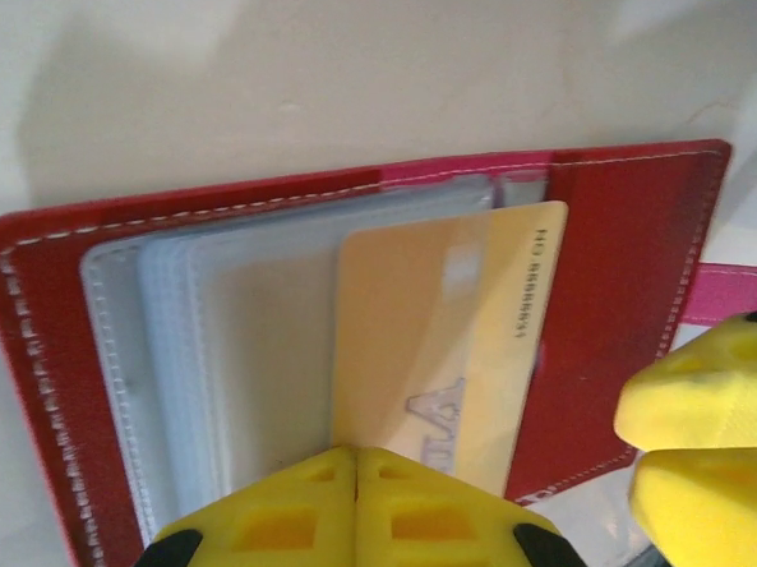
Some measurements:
> if the hand moves 3cm straight ahead, does it still fall short of the red cover at 642,198
Format: JSON
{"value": true}
> gap between jaw tips and the tan credit card at 409,280? Give it in centimetres. Format: JSON
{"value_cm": 3.8}
> How far do I need to slide sideways to line up with the red cover at 642,198? Give it in centimetres. Format: JSON Use signs: + is right.
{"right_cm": 7.3}
